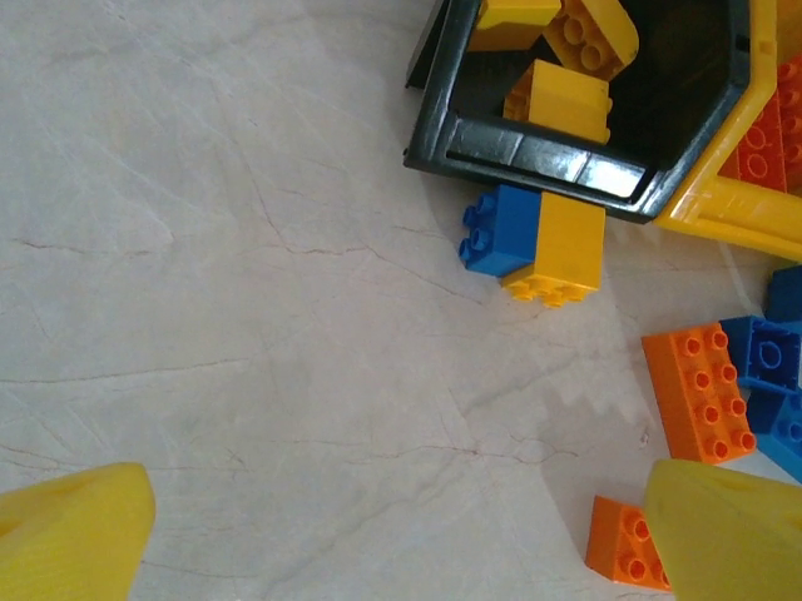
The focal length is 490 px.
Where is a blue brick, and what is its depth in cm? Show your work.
Pixel: (499, 244)
Endpoints: (493, 276), (506, 187)
Size in pixels = sqrt((506 - 493)^2 + (276 - 187)^2) = 90 px
True size ≈ 4.1 cm
Distance from the camera = focal length * true size / size in pixels = 490 * 4.1 / 90 = 22.3 cm
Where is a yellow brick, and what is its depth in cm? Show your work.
Pixel: (564, 274)
Endpoints: (544, 303), (575, 200)
Size in pixels = sqrt((575 - 544)^2 + (303 - 200)^2) = 108 px
True size ≈ 4.9 cm
Distance from the camera = focal length * true size / size in pixels = 490 * 4.9 / 108 = 22.2 cm
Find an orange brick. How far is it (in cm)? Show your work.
Pixel: (694, 374)
Endpoints: (659, 405), (737, 386)
Size in pixels = sqrt((737 - 659)^2 + (405 - 386)^2) = 80 px
True size ≈ 3.6 cm
Distance from the camera = focal length * true size / size in pixels = 490 * 3.6 / 80 = 22.1 cm
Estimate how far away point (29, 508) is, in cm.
7.1
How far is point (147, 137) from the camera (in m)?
0.209
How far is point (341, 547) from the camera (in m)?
0.200
